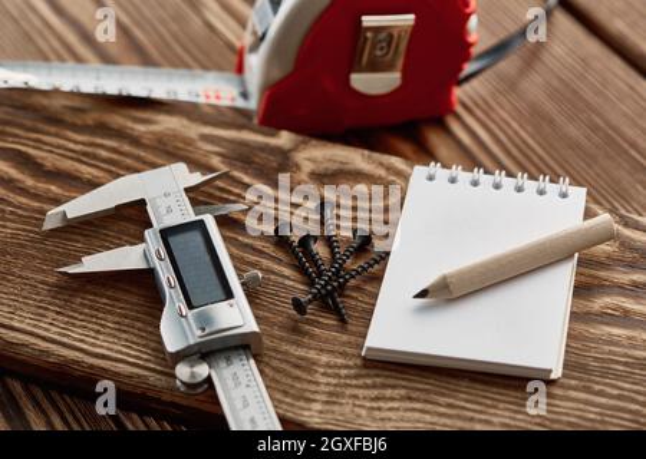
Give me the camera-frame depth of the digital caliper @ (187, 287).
approximately 24.3 inches
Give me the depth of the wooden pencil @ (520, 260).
approximately 25.0 inches
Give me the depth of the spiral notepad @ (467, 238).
approximately 25.7 inches
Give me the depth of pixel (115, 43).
approximately 31.0 inches
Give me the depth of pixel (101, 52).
approximately 30.8 inches
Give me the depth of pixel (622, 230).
approximately 26.4 inches
